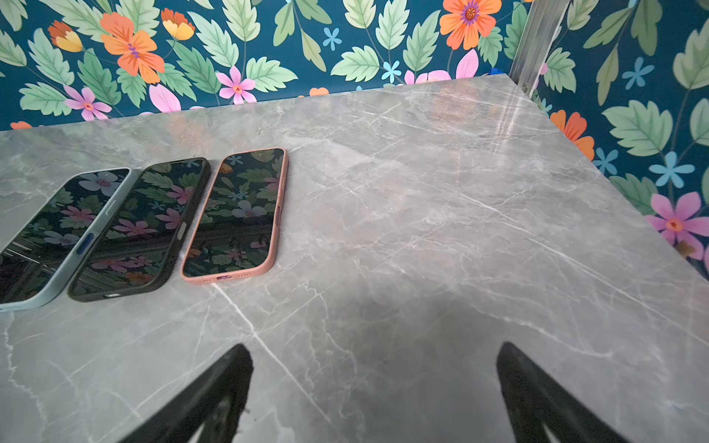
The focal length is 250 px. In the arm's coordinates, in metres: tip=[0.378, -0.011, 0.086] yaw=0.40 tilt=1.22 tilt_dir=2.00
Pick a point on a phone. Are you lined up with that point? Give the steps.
Phone: pixel (233, 214)
Where the gripper would land if lowered straight down: (377, 392)
Gap right in the image ≈ -0.128 m
Gap up in the image ≈ 0.128 m
Image right, in the arm's axes = (cos(yaw), sin(yaw)) = (cos(0.40), sin(0.40)) = (0.921, 0.389)
Image up, in the arm's axes = (-sin(yaw), cos(yaw)) = (-0.389, 0.921)
Move = gap right * image right + gap up * image up = -0.128 * (0.921, 0.389) + 0.128 * (-0.389, 0.921) = (-0.168, 0.068) m
Target = tip + move = (0.378, -0.011) + (-0.168, 0.068) = (0.210, 0.057) m
Distance to move = sqrt((-0.168)^2 + 0.068^2) = 0.181 m
Lined up (within 0.02 m)? 0.181 >= 0.02, so no
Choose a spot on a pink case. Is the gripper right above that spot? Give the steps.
Pink case: pixel (230, 277)
Where the gripper would land if lowered straight down: (377, 392)
Gap right in the image ≈ -0.116 m
Gap up in the image ≈ 0.073 m
Image right, in the arm's axes = (cos(yaw), sin(yaw)) = (cos(0.40), sin(0.40)) = (0.921, 0.389)
Image up, in the arm's axes = (-sin(yaw), cos(yaw)) = (-0.389, 0.921)
Move = gap right * image right + gap up * image up = -0.116 * (0.921, 0.389) + 0.073 * (-0.389, 0.921) = (-0.135, 0.022) m
Target = tip + move = (0.378, -0.011) + (-0.135, 0.022) = (0.243, 0.011) m
Distance to move = sqrt((-0.135)^2 + 0.022^2) = 0.137 m
Lined up (within 0.02 m)? 0.137 >= 0.02, so no
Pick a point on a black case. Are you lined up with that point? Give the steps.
Black case: pixel (114, 293)
Where the gripper would land if lowered straight down: (377, 392)
Gap right in the image ≈ -0.202 m
Gap up in the image ≈ 0.062 m
Image right, in the arm's axes = (cos(yaw), sin(yaw)) = (cos(0.40), sin(0.40)) = (0.921, 0.389)
Image up, in the arm's axes = (-sin(yaw), cos(yaw)) = (-0.389, 0.921)
Move = gap right * image right + gap up * image up = -0.202 * (0.921, 0.389) + 0.062 * (-0.389, 0.921) = (-0.210, -0.021) m
Target = tip + move = (0.378, -0.011) + (-0.210, -0.021) = (0.168, -0.032) m
Distance to move = sqrt((-0.210)^2 + (-0.021)^2) = 0.211 m
Lined up (within 0.02 m)? 0.211 >= 0.02, so no
